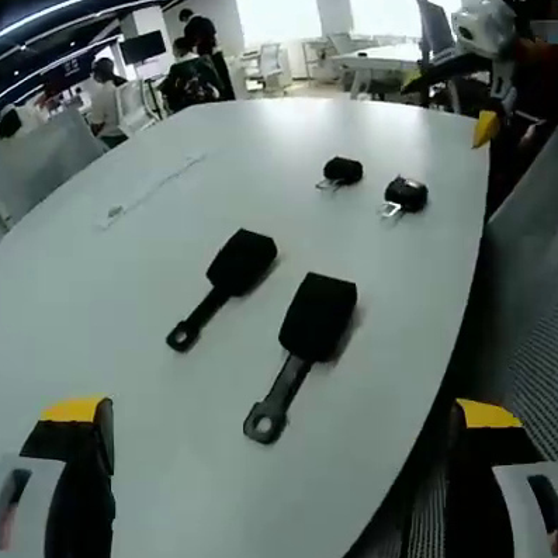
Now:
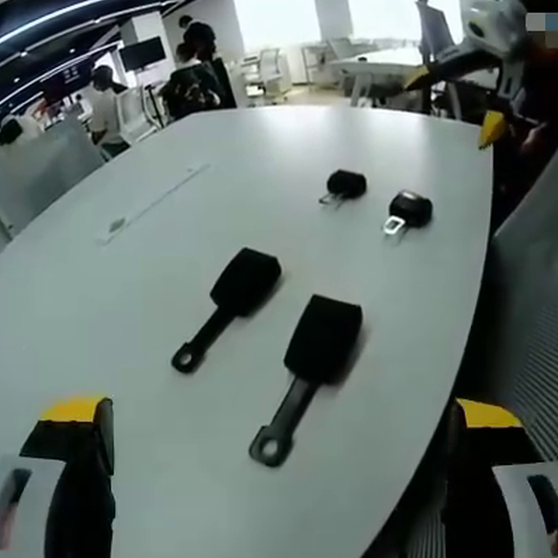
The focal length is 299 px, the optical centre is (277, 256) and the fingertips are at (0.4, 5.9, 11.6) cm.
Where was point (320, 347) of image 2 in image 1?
[315, 325]
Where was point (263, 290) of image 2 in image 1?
[259, 270]
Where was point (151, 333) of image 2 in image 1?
[147, 316]
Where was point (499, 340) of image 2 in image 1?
[493, 327]
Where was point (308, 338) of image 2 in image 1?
[303, 316]
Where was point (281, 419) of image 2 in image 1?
[275, 396]
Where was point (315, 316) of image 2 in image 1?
[310, 294]
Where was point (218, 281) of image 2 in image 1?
[214, 261]
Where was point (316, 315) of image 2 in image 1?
[311, 293]
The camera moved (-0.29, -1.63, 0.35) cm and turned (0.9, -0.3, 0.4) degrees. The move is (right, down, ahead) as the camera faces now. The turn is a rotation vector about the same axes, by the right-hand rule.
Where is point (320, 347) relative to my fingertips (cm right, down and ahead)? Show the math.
Match in image 1: (315, 325)
Lens distortion: too large to triangulate
Estimated depth ≈ 23.4 cm
Right of the camera ≈ 3.5 cm
Down from the camera ≈ 7.4 cm
From the fingertips = (right, down, depth) − fingertips = (3.5, 7.4, 23.4) − (0.4, 5.9, 11.6) = (3.1, 1.5, 11.8) cm
Between the fingers? no
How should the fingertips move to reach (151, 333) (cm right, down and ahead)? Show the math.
Match in image 1: (147, 316)
Lens distortion: too large to triangulate
Estimated depth ≈ 31.0 cm
Right of the camera ≈ -14.3 cm
Down from the camera ≈ 8.7 cm
From the fingertips = (right, down, depth) − fingertips = (-14.3, 8.7, 31.0) − (0.4, 5.9, 11.6) = (-14.7, 2.8, 19.4) cm
Between the fingers? no
